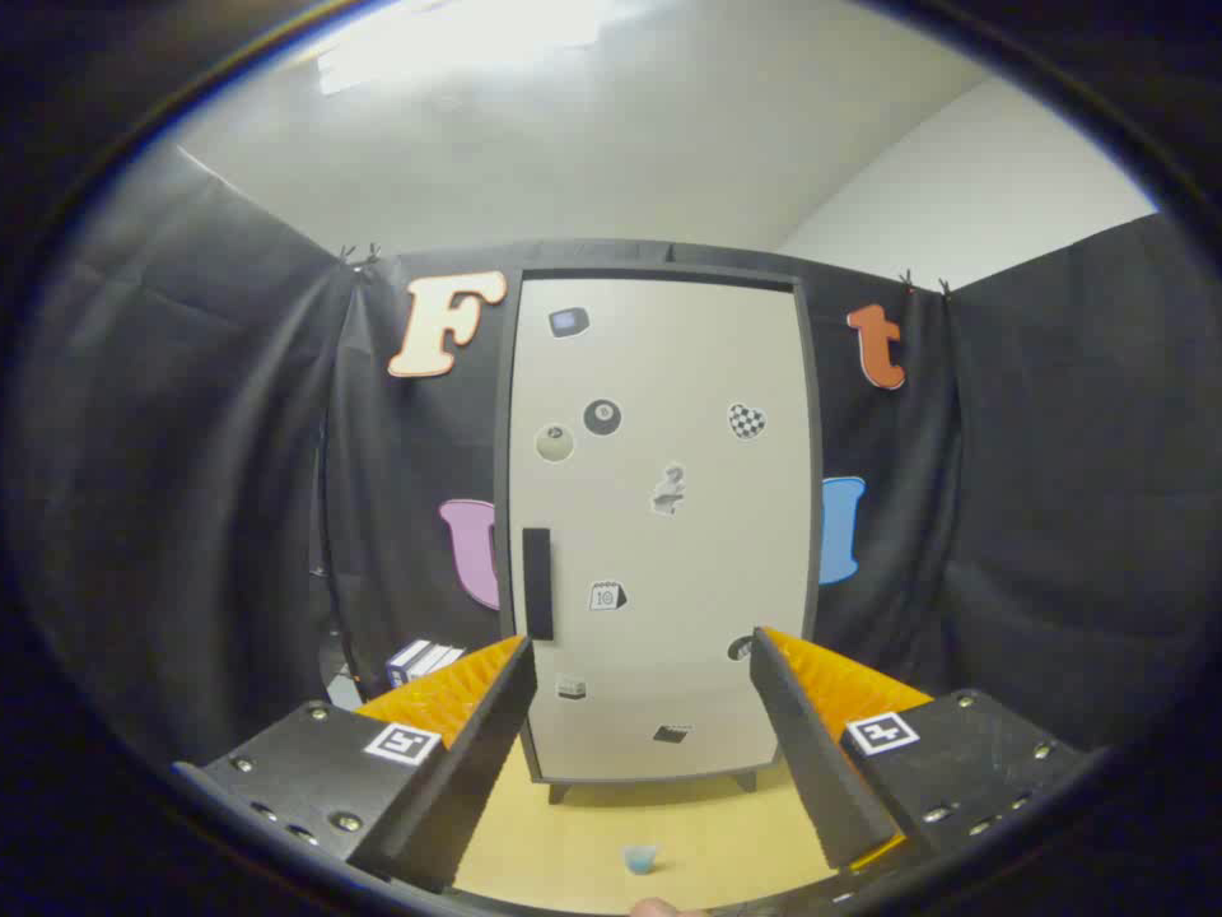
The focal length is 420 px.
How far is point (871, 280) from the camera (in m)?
0.97
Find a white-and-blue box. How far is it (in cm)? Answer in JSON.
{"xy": [421, 660], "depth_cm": 62.1}
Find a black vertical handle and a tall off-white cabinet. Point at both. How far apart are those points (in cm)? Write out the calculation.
Black vertical handle: pixel (537, 582), depth ≈ 44.5 cm
Tall off-white cabinet: pixel (661, 536), depth ≈ 46.0 cm
Difference in the image plane ≈ 15.1 cm
Depth difference = 46.0 − 44.5 = 1.5 cm
Distance = √(difference in the image plane² + depth difference²) = √(15.1² + 1.5²) = 15.2 cm
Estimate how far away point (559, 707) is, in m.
0.46
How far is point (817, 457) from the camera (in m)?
0.47
